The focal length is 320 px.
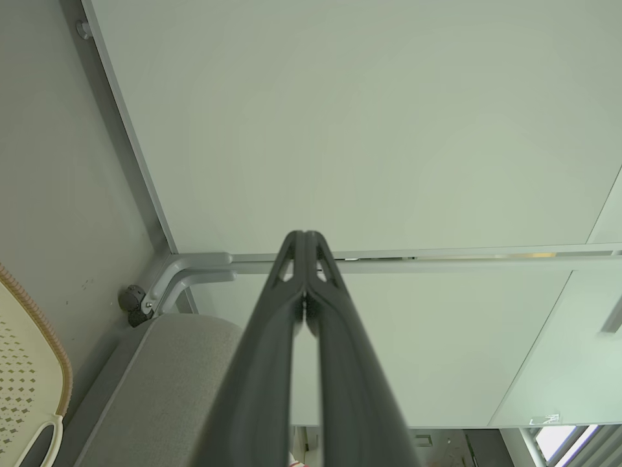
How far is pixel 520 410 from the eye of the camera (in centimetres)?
136.9

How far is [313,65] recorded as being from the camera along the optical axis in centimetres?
62.7

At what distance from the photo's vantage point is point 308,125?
0.699 metres

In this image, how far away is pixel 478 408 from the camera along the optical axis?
1.369 meters

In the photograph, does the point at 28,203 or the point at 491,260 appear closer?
the point at 28,203

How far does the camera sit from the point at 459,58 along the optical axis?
0.613 metres

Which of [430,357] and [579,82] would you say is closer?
[579,82]

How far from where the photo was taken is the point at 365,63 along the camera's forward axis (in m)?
0.624

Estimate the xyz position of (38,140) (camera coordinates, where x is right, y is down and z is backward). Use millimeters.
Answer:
(-500, -171, -538)

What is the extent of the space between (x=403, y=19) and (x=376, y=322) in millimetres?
847

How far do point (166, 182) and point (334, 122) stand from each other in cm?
44.5

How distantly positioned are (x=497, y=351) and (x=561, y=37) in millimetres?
976

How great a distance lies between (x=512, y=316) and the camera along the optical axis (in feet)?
3.411

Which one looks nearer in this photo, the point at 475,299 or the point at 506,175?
the point at 506,175

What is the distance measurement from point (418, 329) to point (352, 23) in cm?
92.1

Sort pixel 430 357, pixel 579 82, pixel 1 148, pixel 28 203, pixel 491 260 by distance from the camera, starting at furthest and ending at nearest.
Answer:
pixel 430 357 → pixel 491 260 → pixel 579 82 → pixel 28 203 → pixel 1 148

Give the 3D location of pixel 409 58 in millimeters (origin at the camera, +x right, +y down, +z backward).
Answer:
(193, -343, -616)

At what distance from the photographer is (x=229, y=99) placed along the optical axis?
66.6 centimetres

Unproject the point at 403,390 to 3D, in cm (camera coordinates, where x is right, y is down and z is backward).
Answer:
(37.1, 62.8, -129.5)

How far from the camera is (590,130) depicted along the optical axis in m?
0.686

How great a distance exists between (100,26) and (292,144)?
454mm

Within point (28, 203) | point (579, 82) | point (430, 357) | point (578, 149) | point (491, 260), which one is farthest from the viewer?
point (430, 357)

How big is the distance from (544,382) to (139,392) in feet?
4.662
